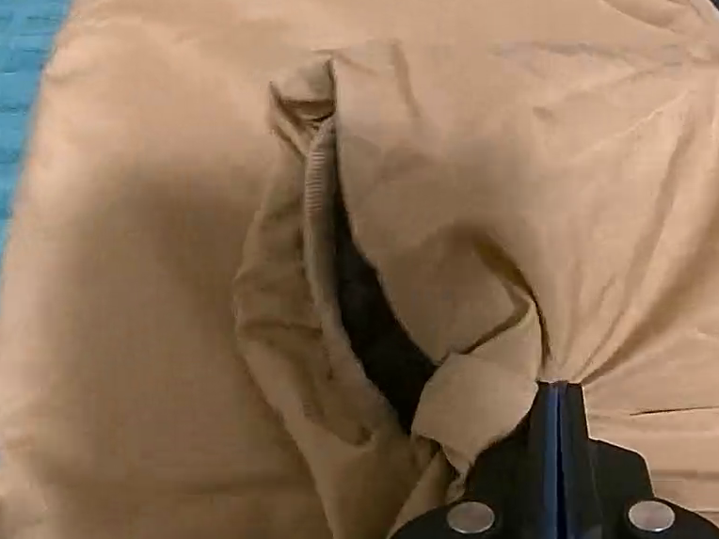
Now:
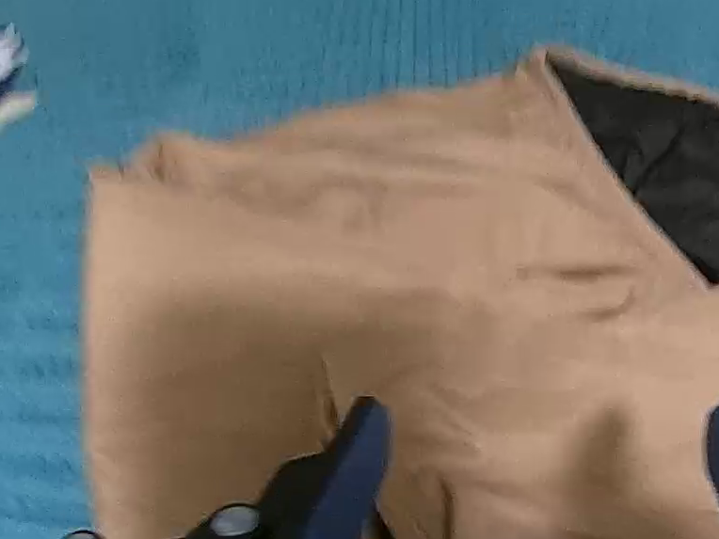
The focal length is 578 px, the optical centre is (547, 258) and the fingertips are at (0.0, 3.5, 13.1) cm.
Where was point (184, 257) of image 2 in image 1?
out of view
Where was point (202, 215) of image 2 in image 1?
out of view
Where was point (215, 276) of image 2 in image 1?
out of view
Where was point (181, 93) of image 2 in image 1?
out of view
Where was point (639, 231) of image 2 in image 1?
[700, 6]
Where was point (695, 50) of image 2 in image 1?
out of view
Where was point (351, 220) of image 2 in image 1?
out of view
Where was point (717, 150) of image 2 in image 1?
out of view
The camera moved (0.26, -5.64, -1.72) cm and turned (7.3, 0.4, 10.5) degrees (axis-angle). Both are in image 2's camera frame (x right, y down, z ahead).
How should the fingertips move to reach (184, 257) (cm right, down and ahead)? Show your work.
Same point in image 1: out of view, so can't triangulate
Depth by eye ≈ 14.6 cm
Right of the camera ≈ -10.7 cm
Down from the camera ≈ 0.0 cm
From the fingertips = (right, down, depth) − fingertips = (-10.7, 0.0, 14.6) − (0.0, 3.5, 13.1) = (-10.7, -3.5, 1.5) cm
Between the fingers? no
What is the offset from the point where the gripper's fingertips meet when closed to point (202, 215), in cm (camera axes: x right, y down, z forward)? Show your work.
Same point in image 1: out of view, so can't triangulate
Depth by eye ≈ 15.3 cm
Right of the camera ≈ -10.5 cm
Down from the camera ≈ -1.3 cm
From the fingertips = (right, down, depth) − fingertips = (-10.5, -1.3, 15.3) − (0.0, 3.5, 13.1) = (-10.5, -4.8, 2.2) cm
Between the fingers? no
